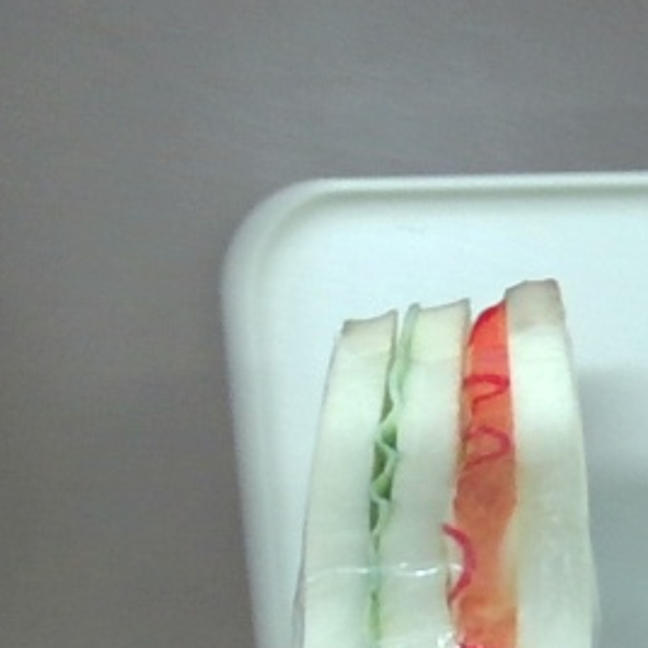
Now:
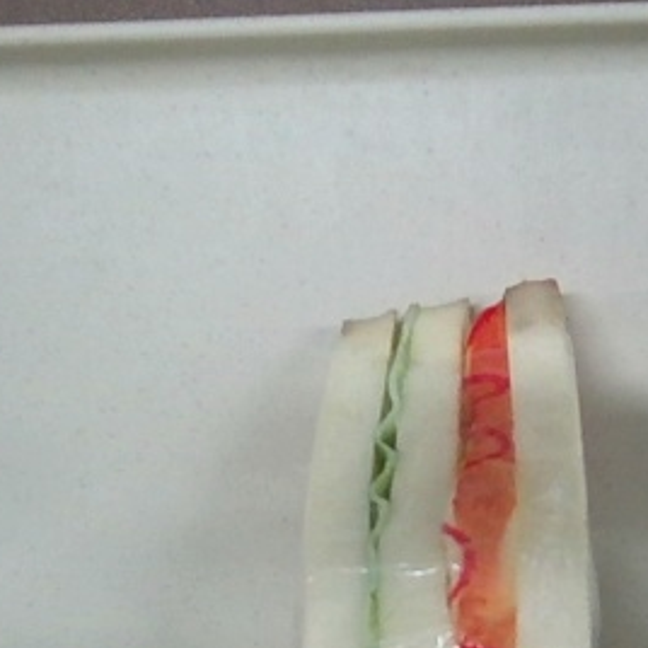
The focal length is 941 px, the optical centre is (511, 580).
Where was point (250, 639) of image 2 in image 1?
[609, 592]
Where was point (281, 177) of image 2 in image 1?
out of view
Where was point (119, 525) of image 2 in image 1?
hidden
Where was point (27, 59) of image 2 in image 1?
[510, 190]
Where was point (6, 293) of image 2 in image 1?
hidden
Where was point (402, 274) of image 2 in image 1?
out of view
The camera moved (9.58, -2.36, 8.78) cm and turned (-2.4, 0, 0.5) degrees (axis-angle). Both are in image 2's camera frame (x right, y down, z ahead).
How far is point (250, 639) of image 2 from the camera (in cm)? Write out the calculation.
Same point in image 1: (609, 592)
Lens distortion: small
Without the rotation = (609, 592) rotated by (2.4, 0, -0.5) degrees = (609, 552)
Shift in x = 609 - 250 = 359 px
Pixels from centre = 609 - 511 = 98 px
Depth = (focal length * move right - pixels from centre * move ahead) / shift = (941 * 9.58 - 98 * 8.78) / 359 = (9014.78 - 860.44) / 359 = 8154.34 / 359 = 22.7 cm
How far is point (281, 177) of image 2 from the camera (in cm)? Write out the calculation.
Same point in image 1: out of view, so can't triangulate
Depth: about 19.3 cm
